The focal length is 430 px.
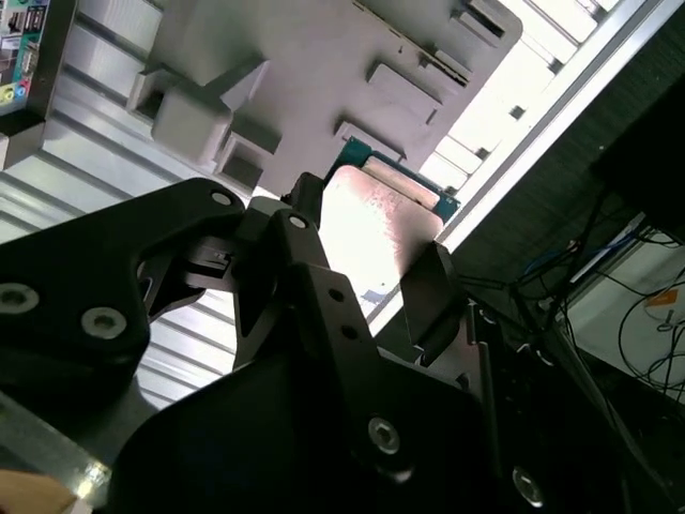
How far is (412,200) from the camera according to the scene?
14.4 centimetres

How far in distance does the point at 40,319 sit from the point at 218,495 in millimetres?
36

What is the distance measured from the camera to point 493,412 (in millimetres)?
81

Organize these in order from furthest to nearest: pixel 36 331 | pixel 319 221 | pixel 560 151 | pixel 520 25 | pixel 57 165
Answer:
pixel 560 151
pixel 57 165
pixel 520 25
pixel 319 221
pixel 36 331

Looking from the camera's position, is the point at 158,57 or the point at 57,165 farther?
the point at 57,165

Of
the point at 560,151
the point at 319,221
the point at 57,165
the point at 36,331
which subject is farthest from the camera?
the point at 560,151

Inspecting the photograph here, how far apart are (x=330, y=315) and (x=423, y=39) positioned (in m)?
0.273

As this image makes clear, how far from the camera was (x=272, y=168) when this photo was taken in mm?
349

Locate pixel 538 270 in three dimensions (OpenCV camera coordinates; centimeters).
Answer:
(59.7, 5.1, 127.4)

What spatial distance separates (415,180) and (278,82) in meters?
0.210

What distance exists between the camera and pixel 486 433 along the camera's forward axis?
7.8cm

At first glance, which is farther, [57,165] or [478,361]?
[57,165]

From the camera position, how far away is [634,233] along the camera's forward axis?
102.1 cm

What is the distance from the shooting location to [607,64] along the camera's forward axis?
305mm

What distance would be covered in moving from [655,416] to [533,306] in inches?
30.89

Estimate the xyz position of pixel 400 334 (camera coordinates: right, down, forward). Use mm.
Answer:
(218, 296, 1552)

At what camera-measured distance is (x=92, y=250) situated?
0.250 ft

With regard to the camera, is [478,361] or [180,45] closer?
[478,361]

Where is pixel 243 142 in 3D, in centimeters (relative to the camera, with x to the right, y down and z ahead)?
(-6.9, -7.8, 29.9)

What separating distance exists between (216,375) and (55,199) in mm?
248

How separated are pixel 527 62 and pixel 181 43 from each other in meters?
0.250

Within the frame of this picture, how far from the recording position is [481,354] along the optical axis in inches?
3.92

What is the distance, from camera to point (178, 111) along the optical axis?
188 millimetres
